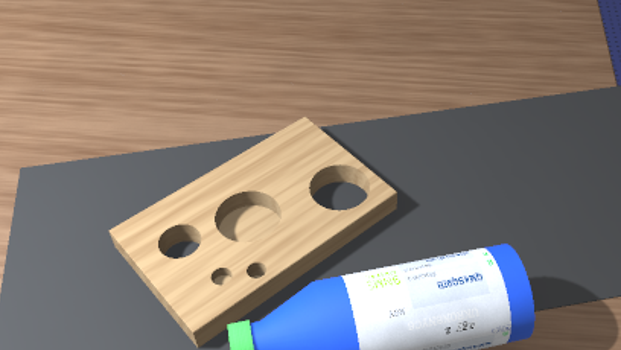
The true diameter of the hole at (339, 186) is 1.8 inches.
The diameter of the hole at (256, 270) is 0.5 inches.
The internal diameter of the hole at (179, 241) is 1.2 inches.
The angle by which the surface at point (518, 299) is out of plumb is 50°.
